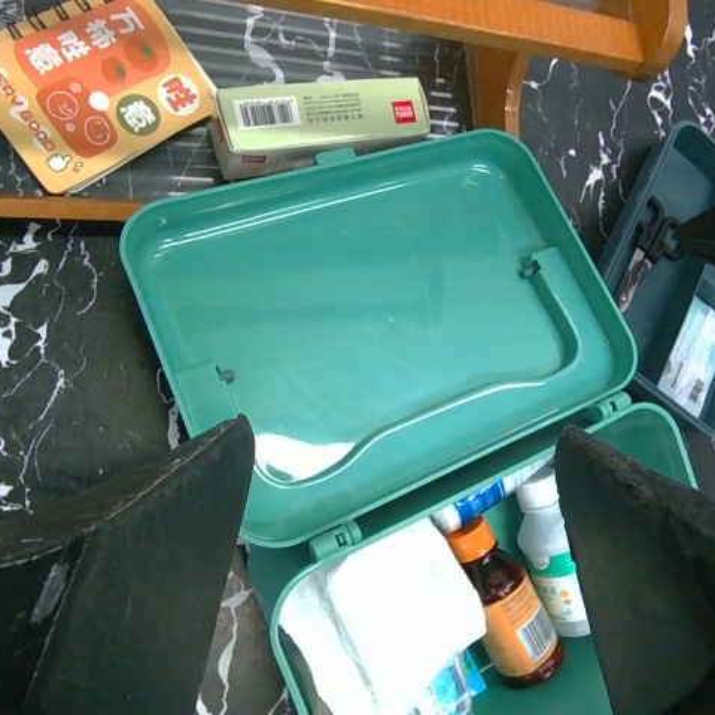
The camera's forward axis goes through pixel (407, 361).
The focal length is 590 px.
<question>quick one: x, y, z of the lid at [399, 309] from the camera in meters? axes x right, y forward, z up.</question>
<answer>(-0.004, 0.291, 0.026)</answer>
